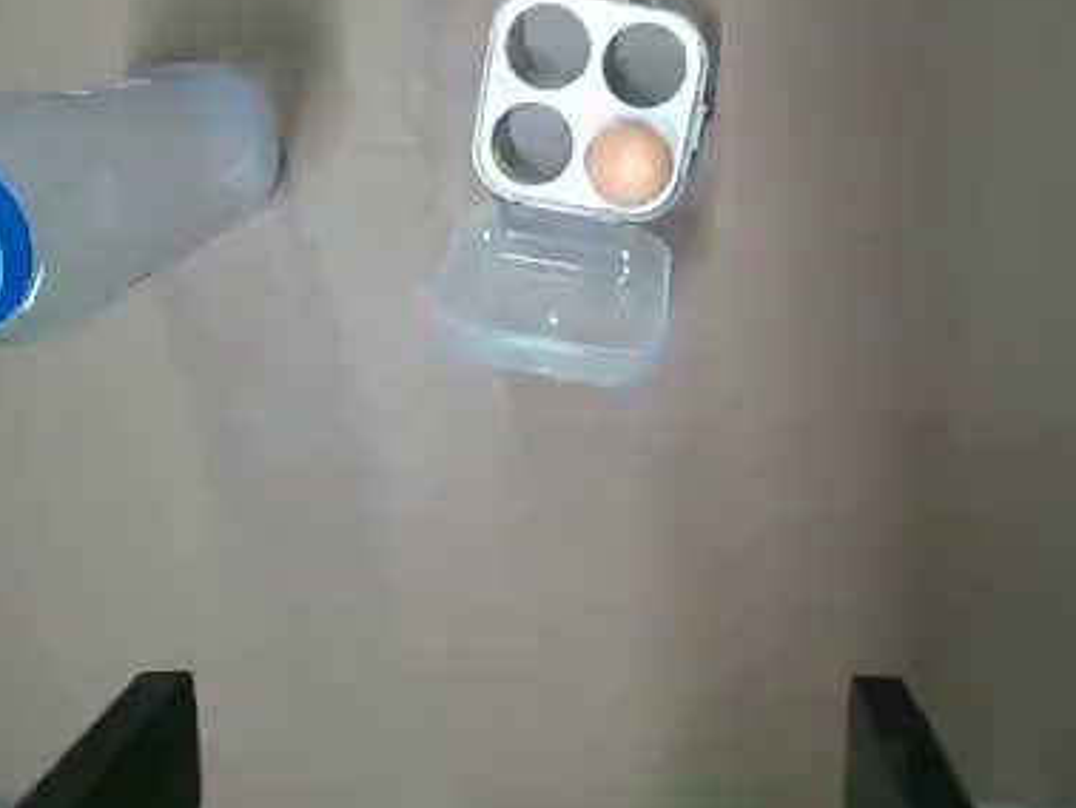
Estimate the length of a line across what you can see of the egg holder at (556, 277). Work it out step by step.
True span: about 9.8 cm
Edges: (474, 165), (670, 204)
Span in pixels = sqrt((670 - 474)^2 + (204 - 165)^2) = 200 px
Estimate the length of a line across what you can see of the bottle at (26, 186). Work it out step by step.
True span: about 8.6 cm
Edges: (13, 94), (48, 328)
Span in pixels = sqrt((48 - 13)^2 + (328 - 94)^2) = 237 px
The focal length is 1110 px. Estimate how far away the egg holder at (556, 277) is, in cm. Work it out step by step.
Depth = focal length * true span / span in pixels = 1110 * 9.8 / 200 = 54.4 cm
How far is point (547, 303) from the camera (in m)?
0.499
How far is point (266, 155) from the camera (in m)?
0.557
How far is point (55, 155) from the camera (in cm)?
38.2
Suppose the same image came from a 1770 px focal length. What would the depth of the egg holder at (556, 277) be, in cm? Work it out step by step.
Depth = focal length * true span / span in pixels = 1770 * 9.8 / 200 = 86.7 cm
